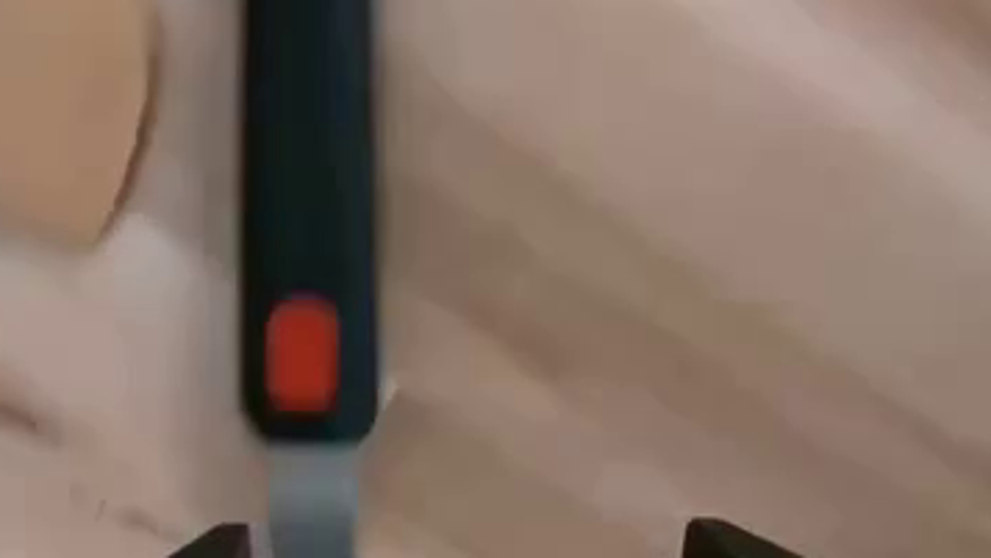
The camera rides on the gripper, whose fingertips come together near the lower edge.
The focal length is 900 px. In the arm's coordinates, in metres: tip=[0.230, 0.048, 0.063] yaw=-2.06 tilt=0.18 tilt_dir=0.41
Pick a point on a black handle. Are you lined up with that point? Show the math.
Black handle: at (309, 345)
Where the gripper would land: (505, 403)
Gap right in the picture ≈ -0.035 m
Gap up in the picture ≈ 0.015 m
Picture right, in the arm's axes = (cos(yaw), sin(yaw)) = (cos(-2.06), sin(-2.06)) = (-0.470, -0.883)
Picture up, in the arm's axes = (-sin(yaw), cos(yaw)) = (0.883, -0.470)
Move = gap right · picture right + gap up · picture up = -0.035 · (-0.470, -0.883) + 0.015 · (0.883, -0.470) = (0.030, 0.024) m
Goal = tip + move = (0.230, 0.048) + (0.030, 0.024) = (0.260, 0.072) m
Length of the move = √(0.030² + 0.024²) = 0.038 m
Lined up (within 0.02 m)? 0.038 ≥ 0.02, so no
